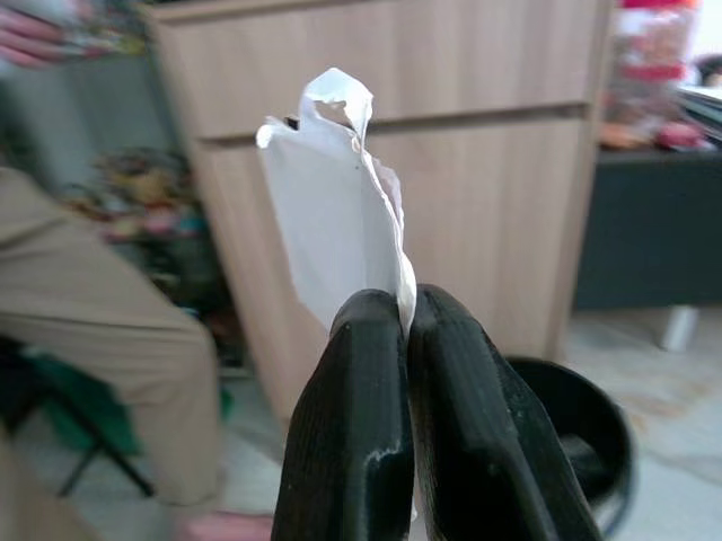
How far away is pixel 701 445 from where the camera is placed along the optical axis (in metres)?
0.881

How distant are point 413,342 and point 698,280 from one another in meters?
1.046

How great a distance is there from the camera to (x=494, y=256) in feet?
2.399

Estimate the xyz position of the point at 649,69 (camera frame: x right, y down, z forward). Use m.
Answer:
(0.526, -0.363, 0.840)

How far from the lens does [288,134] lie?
12.9 centimetres

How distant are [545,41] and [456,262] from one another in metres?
0.331

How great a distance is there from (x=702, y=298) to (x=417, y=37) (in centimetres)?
78.4

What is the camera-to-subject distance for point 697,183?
0.823m

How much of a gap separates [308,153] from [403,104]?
52.4 centimetres

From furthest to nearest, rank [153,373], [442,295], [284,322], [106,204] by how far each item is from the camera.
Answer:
1. [106,204]
2. [284,322]
3. [153,373]
4. [442,295]

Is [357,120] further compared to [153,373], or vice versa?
[153,373]

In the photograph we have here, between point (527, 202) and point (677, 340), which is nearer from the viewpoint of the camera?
point (527, 202)

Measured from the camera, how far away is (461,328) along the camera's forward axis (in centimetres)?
7.1

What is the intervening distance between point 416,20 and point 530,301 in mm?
473

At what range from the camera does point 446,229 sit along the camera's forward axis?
27.85 inches

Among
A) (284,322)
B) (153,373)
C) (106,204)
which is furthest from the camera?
(106,204)

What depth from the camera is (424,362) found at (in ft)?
0.231

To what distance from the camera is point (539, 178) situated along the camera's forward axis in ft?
2.165

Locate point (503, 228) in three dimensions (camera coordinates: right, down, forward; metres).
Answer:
(0.215, -0.059, 0.704)

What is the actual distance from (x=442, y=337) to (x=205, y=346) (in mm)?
616

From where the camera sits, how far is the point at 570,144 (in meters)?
0.632

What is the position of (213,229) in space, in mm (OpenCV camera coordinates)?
(-238, -59, 729)

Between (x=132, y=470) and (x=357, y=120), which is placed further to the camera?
(x=132, y=470)
